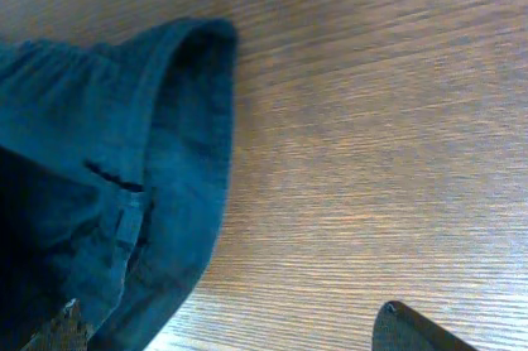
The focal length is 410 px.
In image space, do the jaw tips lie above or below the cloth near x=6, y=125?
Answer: below
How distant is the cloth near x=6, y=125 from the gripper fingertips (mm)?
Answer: 181 mm
